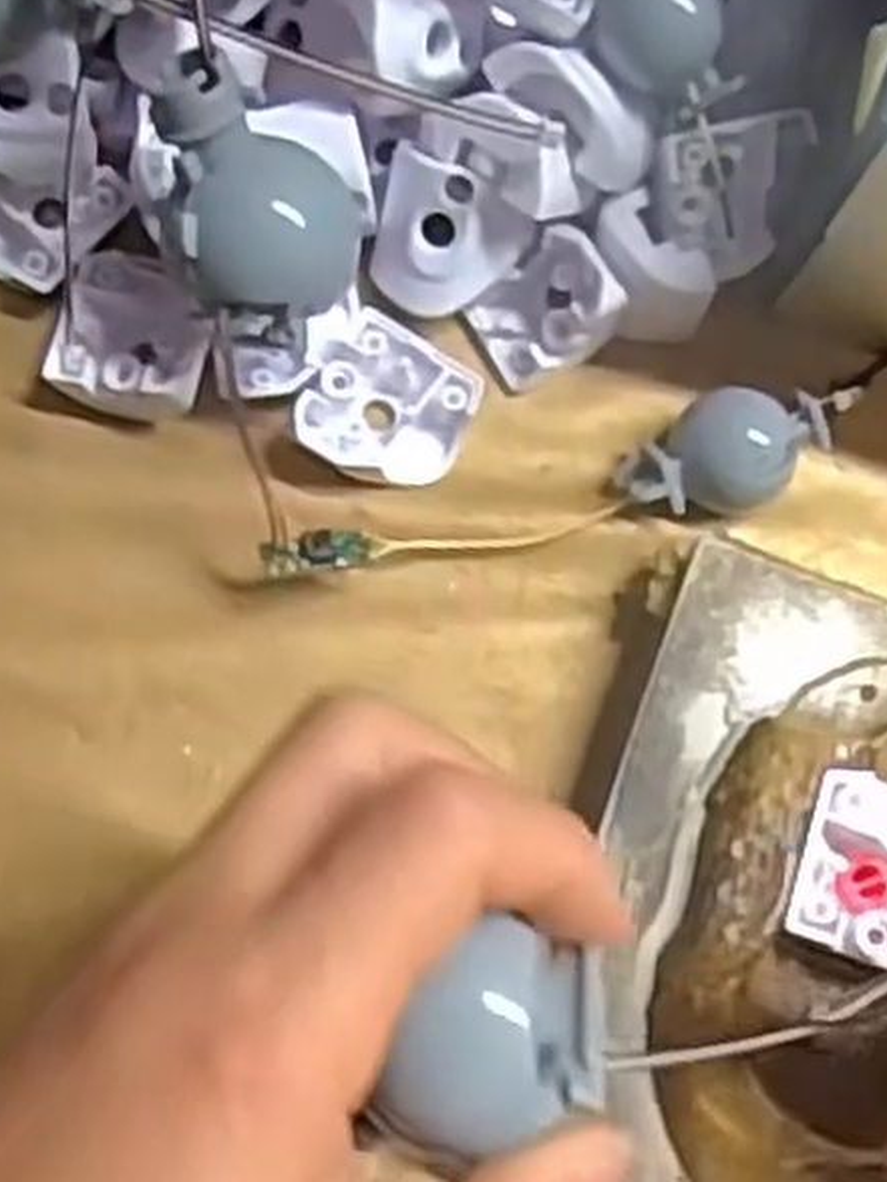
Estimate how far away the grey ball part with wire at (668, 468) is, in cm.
30.8
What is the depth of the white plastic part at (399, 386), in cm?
31.4
